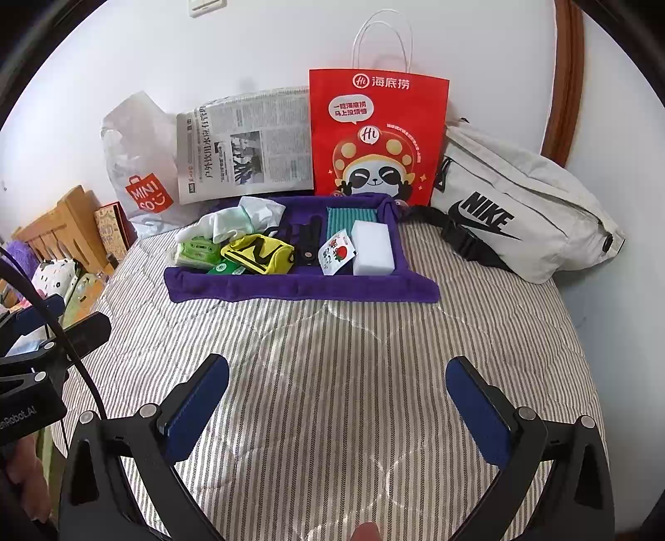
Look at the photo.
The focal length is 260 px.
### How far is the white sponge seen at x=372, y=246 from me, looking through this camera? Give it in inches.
13.6

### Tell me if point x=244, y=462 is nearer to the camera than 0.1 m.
no

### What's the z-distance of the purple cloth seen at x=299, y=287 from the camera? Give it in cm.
33.4

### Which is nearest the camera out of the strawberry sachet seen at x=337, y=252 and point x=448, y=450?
point x=448, y=450

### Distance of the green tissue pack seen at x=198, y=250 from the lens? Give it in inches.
13.9

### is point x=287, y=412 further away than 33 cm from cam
no

